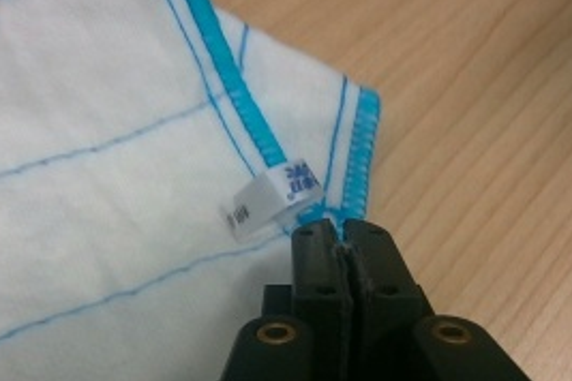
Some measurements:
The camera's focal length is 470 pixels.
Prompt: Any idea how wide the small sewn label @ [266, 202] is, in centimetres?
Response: Close to 1.5cm.

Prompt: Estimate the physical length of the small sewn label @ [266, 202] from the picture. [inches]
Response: It's 1.1in long.

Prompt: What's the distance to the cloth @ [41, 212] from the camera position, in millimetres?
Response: About 122mm.

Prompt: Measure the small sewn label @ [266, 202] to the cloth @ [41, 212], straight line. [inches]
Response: It comes to 2.3in.

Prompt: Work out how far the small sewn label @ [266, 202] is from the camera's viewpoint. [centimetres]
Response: About 12.3cm.

